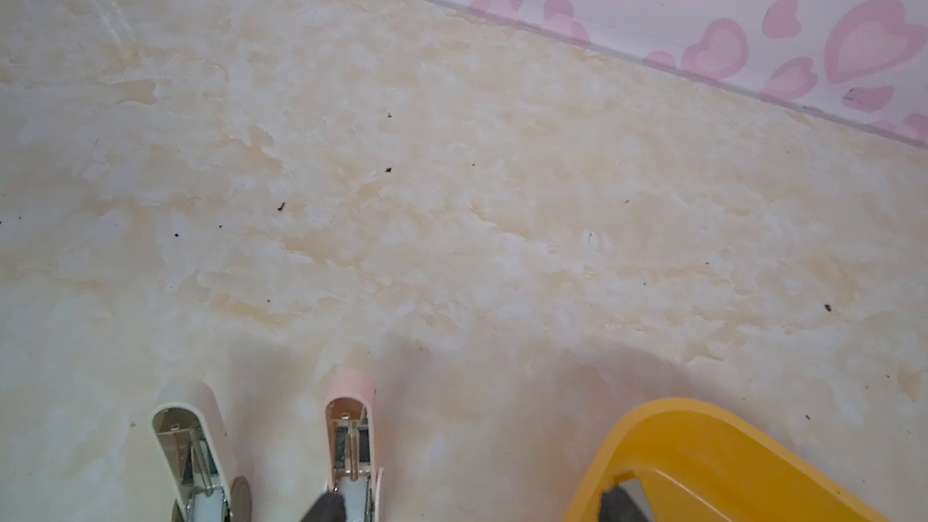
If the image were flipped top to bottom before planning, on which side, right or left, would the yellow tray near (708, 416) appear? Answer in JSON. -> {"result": "right"}
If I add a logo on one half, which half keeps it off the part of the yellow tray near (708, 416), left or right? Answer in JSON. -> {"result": "left"}
